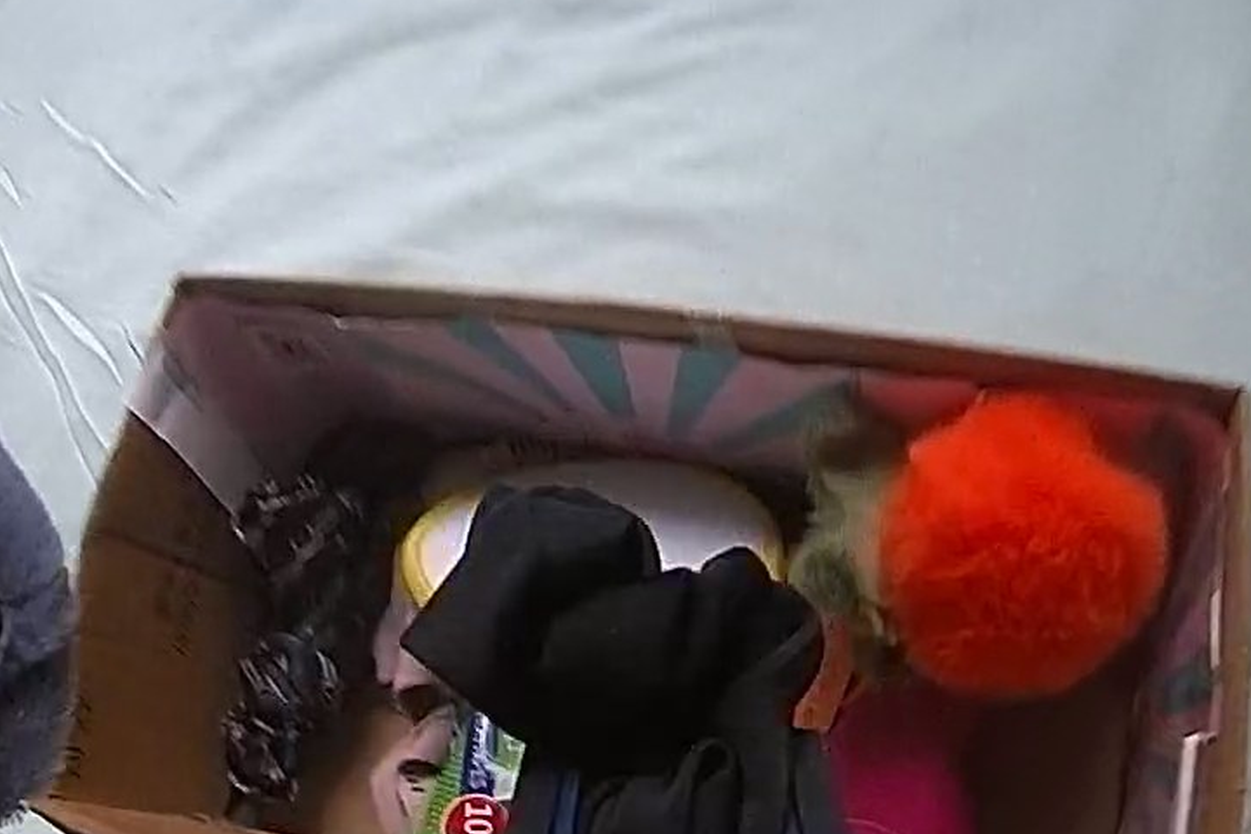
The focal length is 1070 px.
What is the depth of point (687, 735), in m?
0.116
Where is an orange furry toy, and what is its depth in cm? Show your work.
Position in the image: (1015, 542)
Opposite edges: (905, 658), (1104, 454)
Apparent span = √((1104 - 905)² + (658 - 454)²) = 285 px
Real span ≈ 6.5 cm
Distance = focal length · real span / apparent span = 1070 · 6.5 / 285 = 24.4 cm
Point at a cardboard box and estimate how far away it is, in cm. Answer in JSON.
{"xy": [1112, 786], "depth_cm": 28.7}
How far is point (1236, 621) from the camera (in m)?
0.213
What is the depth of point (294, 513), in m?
0.323
